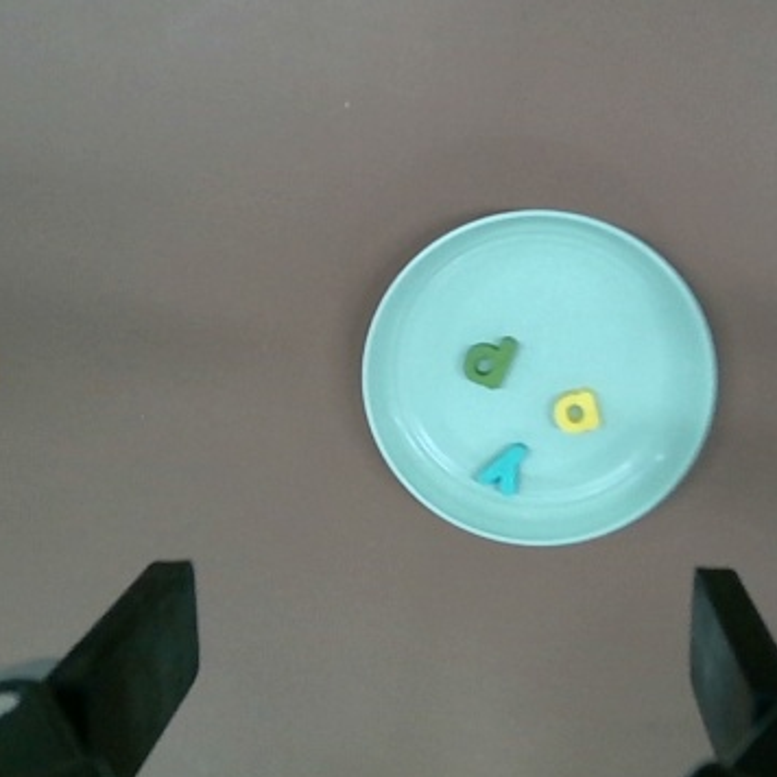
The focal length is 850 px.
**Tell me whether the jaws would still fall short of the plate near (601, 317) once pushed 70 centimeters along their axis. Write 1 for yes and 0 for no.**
0

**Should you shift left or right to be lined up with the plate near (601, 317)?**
right

